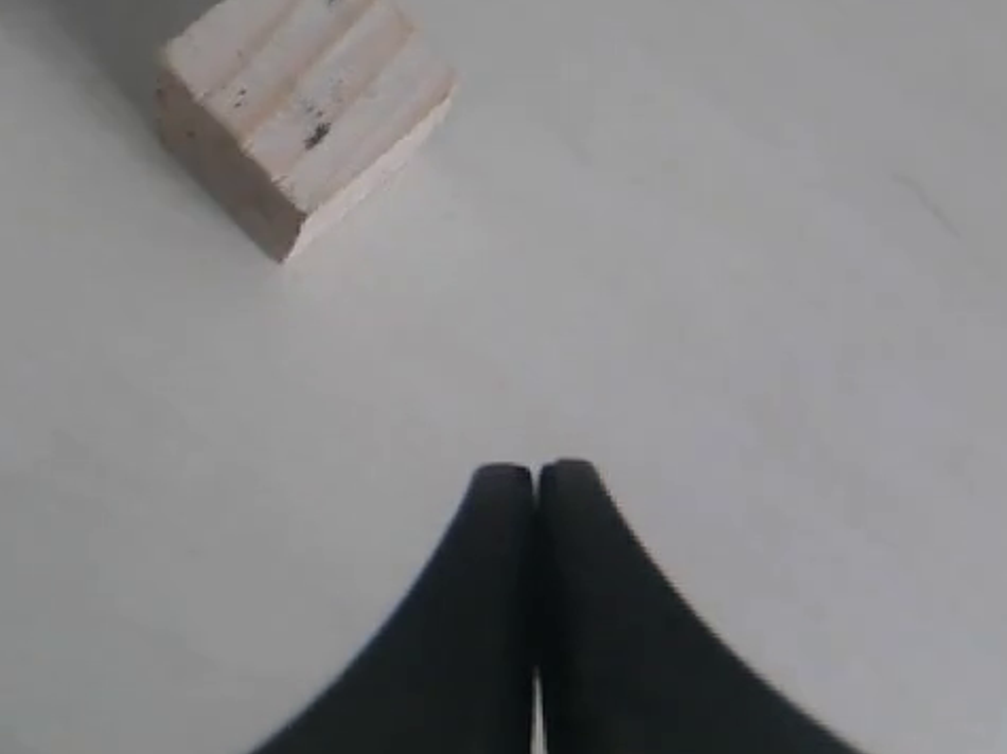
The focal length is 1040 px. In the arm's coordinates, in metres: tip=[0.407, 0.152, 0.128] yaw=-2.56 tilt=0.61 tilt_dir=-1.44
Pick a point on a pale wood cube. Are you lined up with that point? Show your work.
Pale wood cube: pixel (302, 90)
Spot straight below the gripper: (339, 489)
Gap right in the picture ≈ -0.019 m
Gap up in the picture ≈ 0.088 m
Picture right, in the arm's axes = (cos(yaw), sin(yaw)) = (cos(-2.56), sin(-2.56)) = (-0.836, -0.549)
Picture up, in the arm's axes = (-sin(yaw), cos(yaw)) = (0.549, -0.836)
Move = gap right × picture right + gap up × picture up = -0.019 × (-0.836, -0.549) + 0.088 × (0.549, -0.836) = (0.064, -0.063) m
New position = tip + move = (0.407, 0.152) + (0.064, -0.063) = (0.471, 0.089) m
Distance to move = √(0.064² + (-0.063)²) = 0.090 m
Lined up (within 0.02 m)? 0.090 ≥ 0.02, so no
